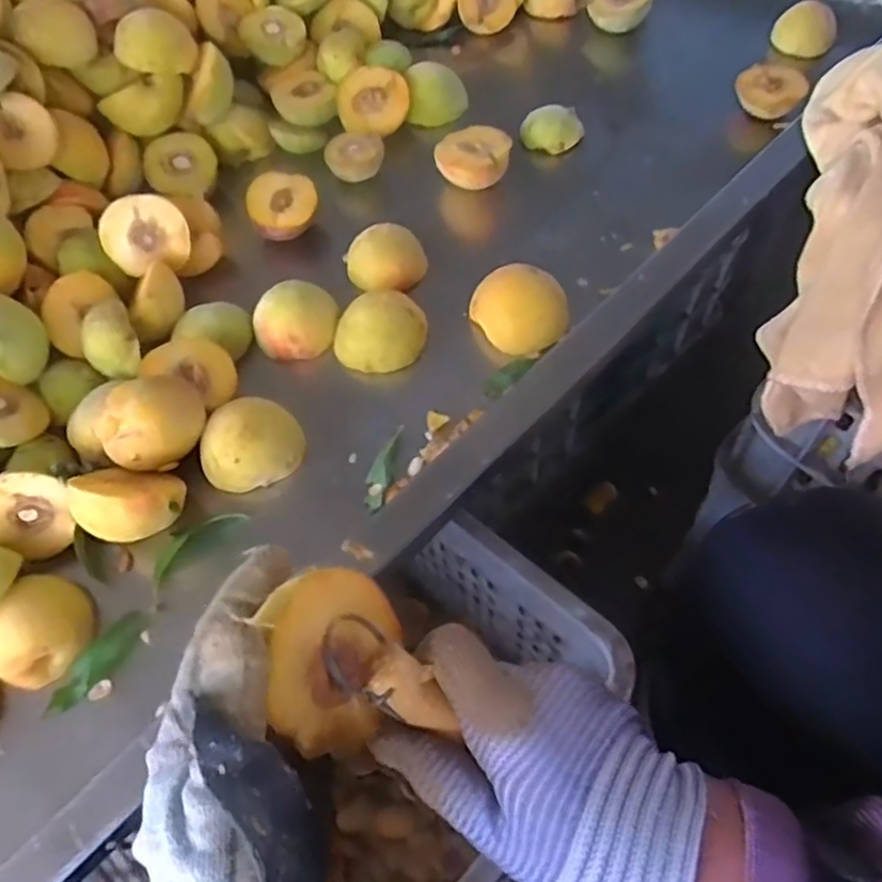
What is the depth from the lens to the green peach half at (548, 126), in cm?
62.1
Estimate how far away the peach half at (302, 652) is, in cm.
29.9
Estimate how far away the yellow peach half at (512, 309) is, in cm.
49.9
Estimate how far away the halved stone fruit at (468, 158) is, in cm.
60.1
